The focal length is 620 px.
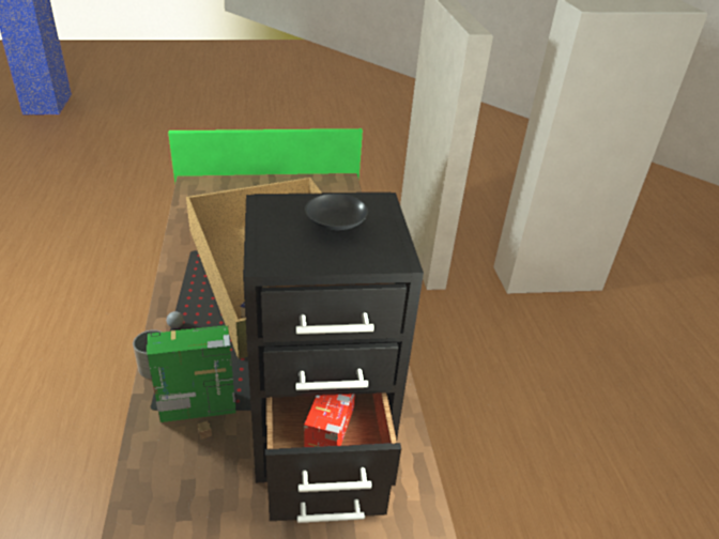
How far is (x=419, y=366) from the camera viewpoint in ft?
7.914

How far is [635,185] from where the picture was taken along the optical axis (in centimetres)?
254.9

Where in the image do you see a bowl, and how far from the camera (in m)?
(336, 211), 1.073 m

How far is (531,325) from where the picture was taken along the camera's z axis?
2.649 meters

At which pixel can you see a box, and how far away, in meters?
(327, 420), 1.089 meters

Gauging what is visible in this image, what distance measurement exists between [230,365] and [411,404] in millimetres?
425

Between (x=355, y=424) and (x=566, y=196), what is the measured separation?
169.6 centimetres

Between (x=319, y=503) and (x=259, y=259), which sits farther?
(x=319, y=503)

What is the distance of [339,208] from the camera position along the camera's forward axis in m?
1.079

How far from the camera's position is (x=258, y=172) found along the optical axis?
2.232 m

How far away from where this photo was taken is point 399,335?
1.010 meters

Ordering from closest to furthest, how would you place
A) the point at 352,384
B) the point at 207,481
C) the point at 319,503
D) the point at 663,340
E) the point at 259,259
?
the point at 259,259, the point at 352,384, the point at 319,503, the point at 207,481, the point at 663,340

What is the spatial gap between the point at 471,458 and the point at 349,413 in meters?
1.067

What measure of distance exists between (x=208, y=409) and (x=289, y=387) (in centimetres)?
36.1

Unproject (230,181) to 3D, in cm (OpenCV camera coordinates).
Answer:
(-45.9, -31.4, 218.7)

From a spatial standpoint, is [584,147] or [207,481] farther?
[584,147]

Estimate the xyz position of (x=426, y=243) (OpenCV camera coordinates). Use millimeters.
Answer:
(294, -116, 2774)

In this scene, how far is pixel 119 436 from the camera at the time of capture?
204.4 centimetres

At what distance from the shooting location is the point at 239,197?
6.296ft
